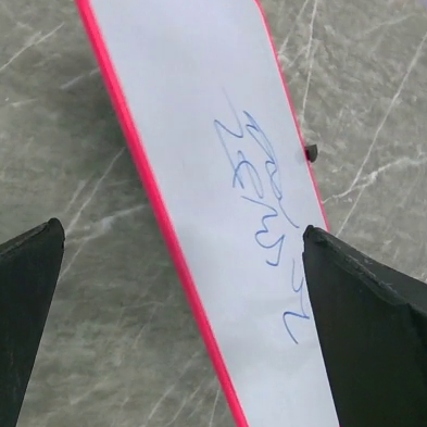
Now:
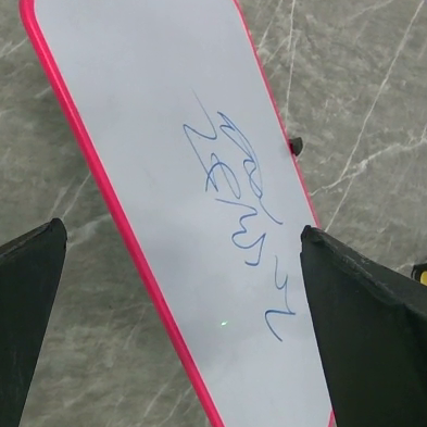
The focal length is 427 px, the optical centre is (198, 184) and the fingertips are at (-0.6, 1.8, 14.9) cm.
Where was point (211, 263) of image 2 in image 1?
[237, 259]
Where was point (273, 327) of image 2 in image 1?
[290, 329]
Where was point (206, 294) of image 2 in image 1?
[234, 290]
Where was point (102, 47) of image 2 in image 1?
[147, 35]
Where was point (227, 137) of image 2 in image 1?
[252, 137]
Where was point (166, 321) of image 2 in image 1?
[198, 314]
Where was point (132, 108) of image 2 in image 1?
[171, 98]
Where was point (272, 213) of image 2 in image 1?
[290, 216]
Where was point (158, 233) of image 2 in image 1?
[192, 223]
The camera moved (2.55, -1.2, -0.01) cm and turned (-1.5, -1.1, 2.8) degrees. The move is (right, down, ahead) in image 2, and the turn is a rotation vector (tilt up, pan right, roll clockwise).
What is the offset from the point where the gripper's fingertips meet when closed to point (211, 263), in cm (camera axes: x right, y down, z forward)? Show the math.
In image 1: (237, 259)
Lens distortion: small
Corrected for the turn = (237, 259) rotated by (1.5, 1.1, -2.8) degrees = (248, 245)
Disparity in x = 248 - 211 = 37 px
Pixels from centre = 248 - 198 = 50 px
Depth = (focal length * move right - pixels from centre * move ahead) / disparity = (427 * 2.55 - 50 * (-0.01)) / 37 = (1088.85 - (-0.5)) / 37 = 1089.35 / 37 = 29.4 cm
Right of the camera = (x - centre x) * depth / focal length = (211 - 198) * 29.4 / 427 = 0.9 cm
Down from the camera = (y - centre y) * depth / focal length = (263 - 184) * 29.4 / 427 = 5.4 cm
Offset = (right, down, depth) - fingertips = (0.9, 5.4, 29.4) - (-0.6, 1.8, 14.9) = (1.5, 3.6, 14.5) cm
Between the fingers? no
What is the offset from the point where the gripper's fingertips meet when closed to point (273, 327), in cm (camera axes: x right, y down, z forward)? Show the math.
In image 1: (290, 329)
Lens distortion: small
Corrected for the turn = (290, 329) rotated by (1.5, 1.1, -2.8) degrees = (304, 312)
Disparity in x = 304 - 273 = 31 px
Pixels from centre = 304 - 198 = 106 px
Depth = (focal length * move right - pixels from centre * move ahead) / disparity = (427 * 2.55 - 106 * (-0.01)) / 31 = (1088.85 - (-1.06)) / 31 = 1089.91 / 31 = 35.2 cm
Right of the camera = (x - centre x) * depth / focal length = (273 - 198) * 35.2 / 427 = 6.2 cm
Down from the camera = (y - centre y) * depth / focal length = (327 - 184) * 35.2 / 427 = 11.8 cm
Offset = (right, down, depth) - fingertips = (6.2, 11.8, 35.2) - (-0.6, 1.8, 14.9) = (6.8, 10.0, 20.3) cm
Between the fingers? no
